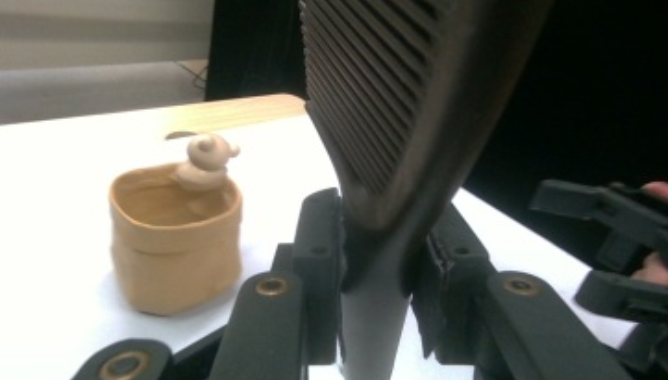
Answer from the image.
### What's the depth to the blade at (406, 88)?
(A) 13 cm (B) 3 cm (C) 28 cm (D) 6 cm
(D)

### What's the depth to the cup at (173, 241)?
(A) 32 cm (B) 22 cm
(B)

### What's the depth to the point at (41, 78)?
(A) 148 cm (B) 211 cm
(A)

### What's the depth to the point at (98, 119)?
(A) 27 cm (B) 16 cm (C) 45 cm (D) 9 cm
(C)

### What's the depth to the point at (369, 329)?
(A) 10 cm (B) 43 cm (C) 88 cm (D) 21 cm
(A)

### What's the depth to the point at (509, 364)?
(A) 6 cm (B) 3 cm
(A)

### what is distance between the cup at (173, 241) and the blade at (406, 88)
(A) 19 cm (B) 42 cm
(A)

### Judge whether the point at (335, 32) lies more than 10 cm away from the camera.
(A) Yes (B) No
(B)

